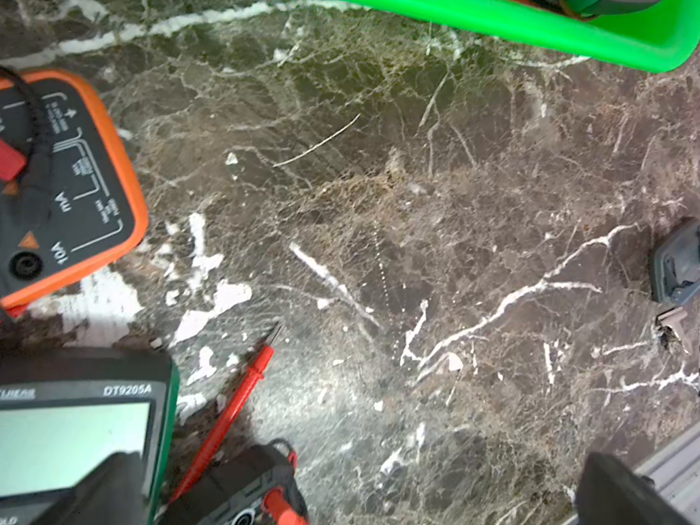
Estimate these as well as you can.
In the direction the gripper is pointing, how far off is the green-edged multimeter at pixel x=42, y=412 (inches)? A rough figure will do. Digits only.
3
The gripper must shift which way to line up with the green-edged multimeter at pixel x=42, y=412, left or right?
left
